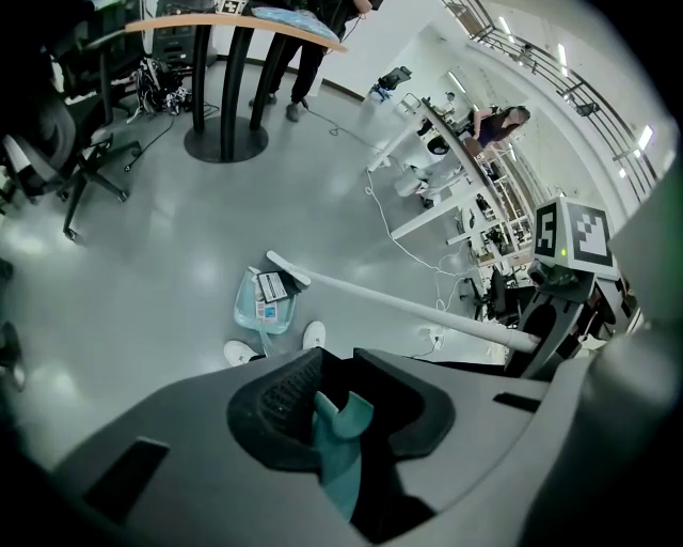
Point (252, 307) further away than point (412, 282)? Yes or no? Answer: No.
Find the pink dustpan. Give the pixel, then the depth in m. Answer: I can't find the pink dustpan in this picture.
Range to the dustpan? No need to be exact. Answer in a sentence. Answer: The camera is 0.7 m from the dustpan.
